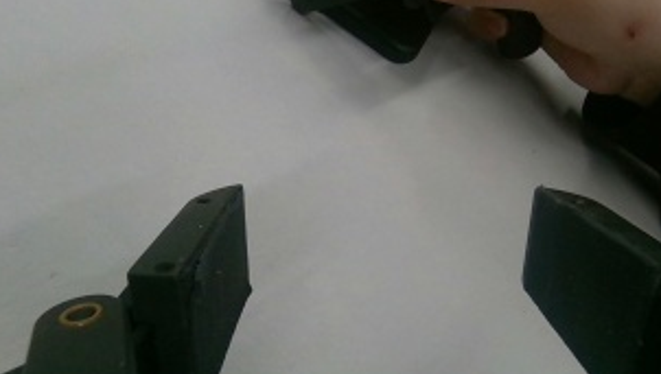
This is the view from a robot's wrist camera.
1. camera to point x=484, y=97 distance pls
~26.5 cm
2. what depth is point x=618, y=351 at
~7.5 cm
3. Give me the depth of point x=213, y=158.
~17.8 cm
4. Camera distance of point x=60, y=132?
~16.0 cm
